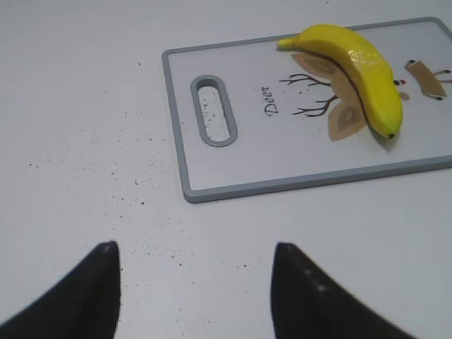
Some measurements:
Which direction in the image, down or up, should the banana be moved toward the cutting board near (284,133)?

down

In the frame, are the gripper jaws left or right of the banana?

left

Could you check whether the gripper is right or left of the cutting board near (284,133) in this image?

left

